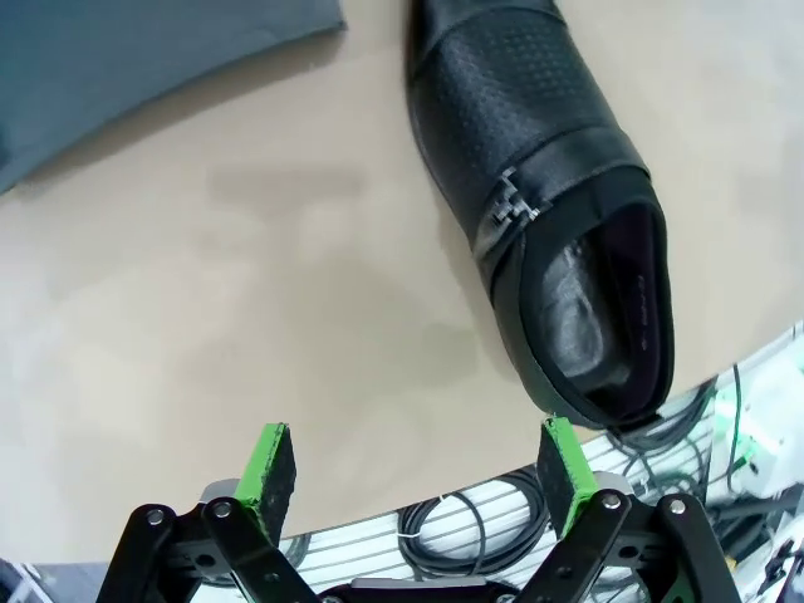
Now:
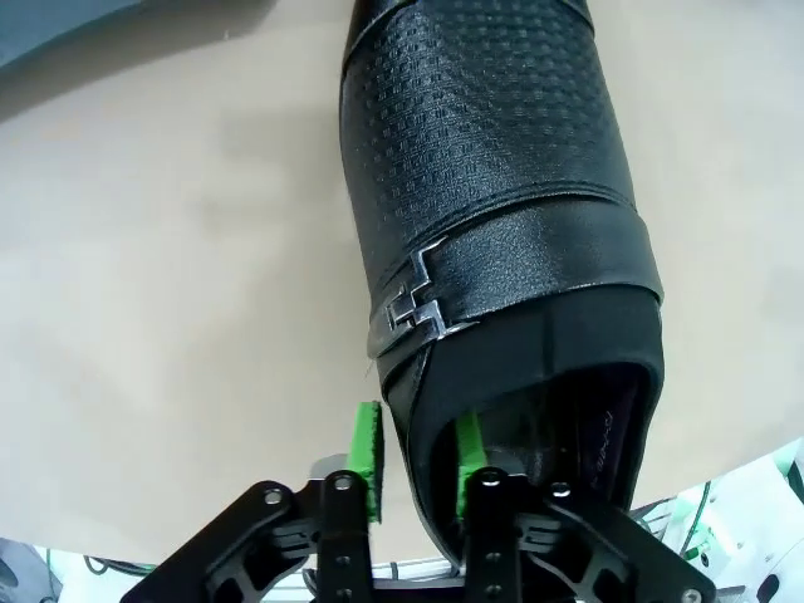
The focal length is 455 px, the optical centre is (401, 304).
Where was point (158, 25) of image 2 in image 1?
[251, 63]
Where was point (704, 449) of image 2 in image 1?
[721, 333]
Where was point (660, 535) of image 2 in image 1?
[707, 455]
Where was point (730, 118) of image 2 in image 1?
[675, 70]
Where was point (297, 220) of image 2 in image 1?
[388, 194]
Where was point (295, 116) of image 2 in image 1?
[375, 119]
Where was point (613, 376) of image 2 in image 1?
[634, 240]
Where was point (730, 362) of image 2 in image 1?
[722, 256]
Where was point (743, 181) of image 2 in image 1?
[695, 114]
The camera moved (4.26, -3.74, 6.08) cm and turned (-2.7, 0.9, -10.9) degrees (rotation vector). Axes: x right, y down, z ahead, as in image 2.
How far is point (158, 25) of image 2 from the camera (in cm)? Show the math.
In image 1: (251, 63)
Lens distortion: too large to triangulate
Depth by eye ~ 14.1 cm
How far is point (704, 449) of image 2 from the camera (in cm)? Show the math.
In image 1: (721, 333)
Lens distortion: too large to triangulate
Depth by eye ~ 23.2 cm
